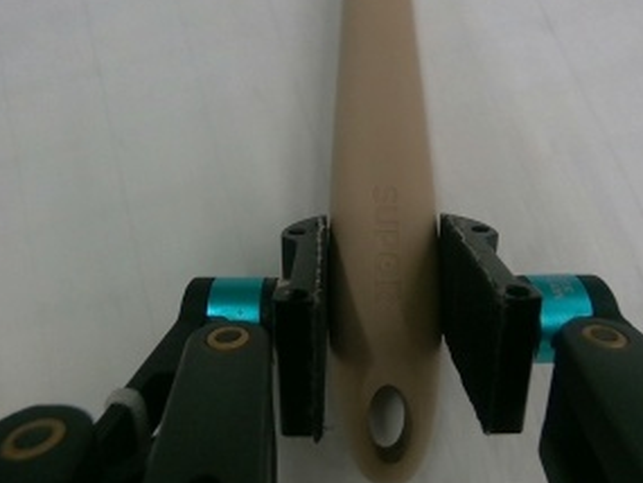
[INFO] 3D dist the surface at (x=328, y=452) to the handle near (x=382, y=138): 6 centimetres
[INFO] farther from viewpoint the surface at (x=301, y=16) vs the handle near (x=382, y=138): the surface at (x=301, y=16)
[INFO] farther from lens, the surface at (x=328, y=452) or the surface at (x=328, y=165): the surface at (x=328, y=165)
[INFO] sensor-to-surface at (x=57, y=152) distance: 12 centimetres
